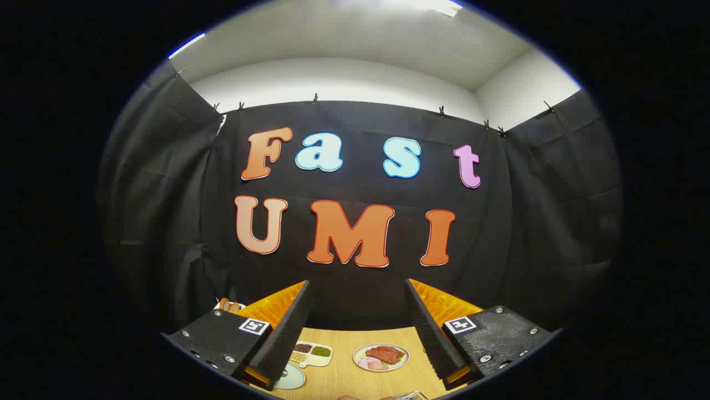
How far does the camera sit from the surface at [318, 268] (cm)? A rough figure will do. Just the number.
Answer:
76
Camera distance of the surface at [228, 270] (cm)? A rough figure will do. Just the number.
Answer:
77
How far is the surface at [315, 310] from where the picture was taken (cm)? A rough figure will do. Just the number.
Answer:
73
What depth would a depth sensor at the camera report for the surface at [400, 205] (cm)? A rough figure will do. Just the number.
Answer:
80
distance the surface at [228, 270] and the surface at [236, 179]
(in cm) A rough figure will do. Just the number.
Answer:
58
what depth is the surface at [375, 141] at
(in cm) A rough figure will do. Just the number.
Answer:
83
